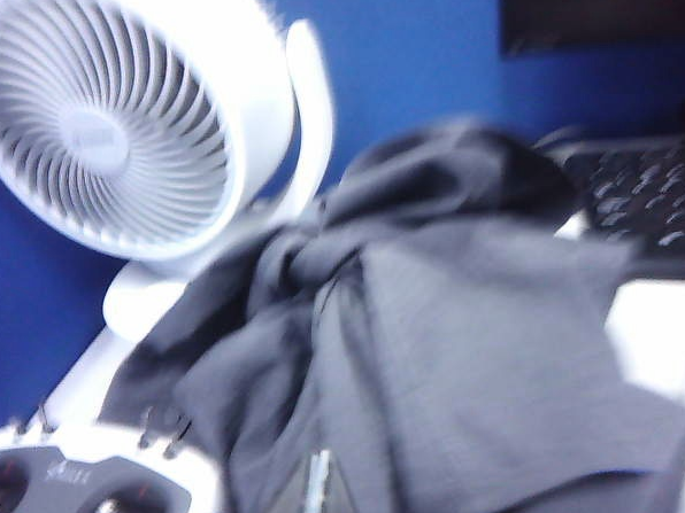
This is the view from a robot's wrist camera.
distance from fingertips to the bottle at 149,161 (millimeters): Not found.
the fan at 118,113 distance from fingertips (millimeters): 328
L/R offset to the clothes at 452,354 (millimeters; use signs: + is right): +41
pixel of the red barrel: Not in frame.
